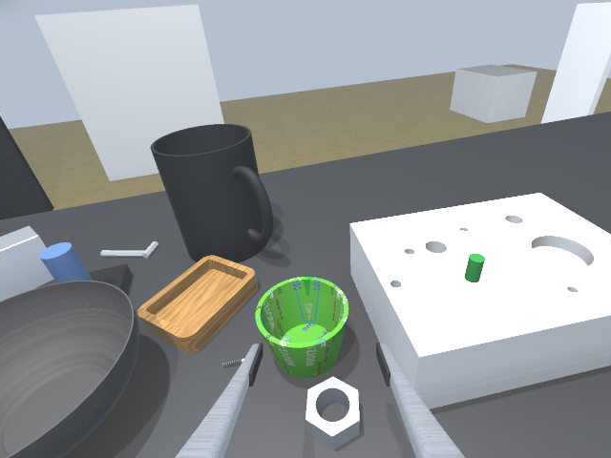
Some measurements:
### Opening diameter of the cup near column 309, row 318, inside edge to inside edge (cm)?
5.9

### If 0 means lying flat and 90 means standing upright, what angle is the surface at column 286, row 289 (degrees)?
81

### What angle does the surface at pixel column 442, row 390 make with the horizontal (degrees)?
90

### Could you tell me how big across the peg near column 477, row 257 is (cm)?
0.9

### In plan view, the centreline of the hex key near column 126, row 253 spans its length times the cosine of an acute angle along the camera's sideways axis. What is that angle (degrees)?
7

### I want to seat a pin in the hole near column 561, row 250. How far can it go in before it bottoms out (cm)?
1.1

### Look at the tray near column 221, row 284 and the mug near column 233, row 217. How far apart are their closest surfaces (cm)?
0.4

